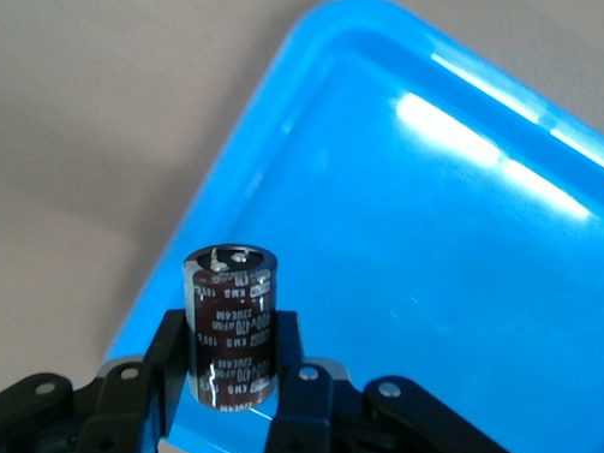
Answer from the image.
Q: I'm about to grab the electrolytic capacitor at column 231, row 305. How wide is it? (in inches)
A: 1.1
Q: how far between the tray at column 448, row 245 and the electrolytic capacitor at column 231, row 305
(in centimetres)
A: 17.0
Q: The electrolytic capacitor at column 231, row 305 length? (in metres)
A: 0.052
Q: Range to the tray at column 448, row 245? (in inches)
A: 10.3
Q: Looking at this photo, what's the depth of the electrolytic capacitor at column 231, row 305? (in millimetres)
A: 137
